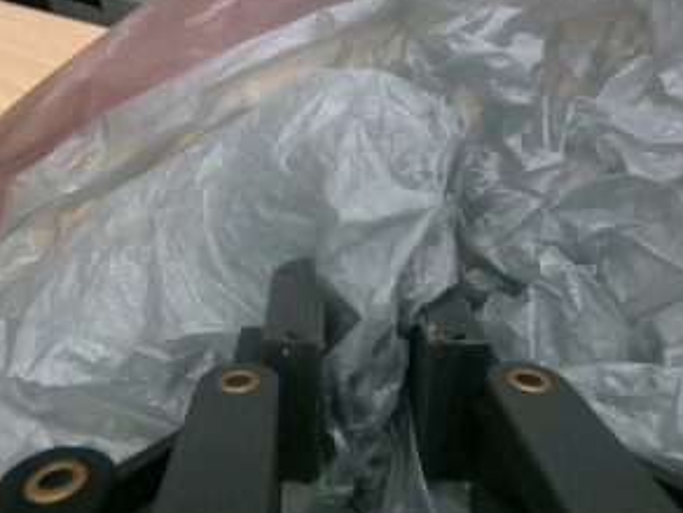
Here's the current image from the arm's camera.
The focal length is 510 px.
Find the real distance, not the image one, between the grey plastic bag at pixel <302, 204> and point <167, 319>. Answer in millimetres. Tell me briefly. From the grey plastic bag at pixel <302, 204> to point <167, 319> it is 46 mm.
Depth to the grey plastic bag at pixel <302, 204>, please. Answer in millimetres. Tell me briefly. The grey plastic bag at pixel <302, 204> has a depth from the camera of 126 mm.
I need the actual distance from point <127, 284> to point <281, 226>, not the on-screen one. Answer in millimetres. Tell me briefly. In the real scene, point <127, 284> and point <281, 226> are separated by 49 mm, point to point.
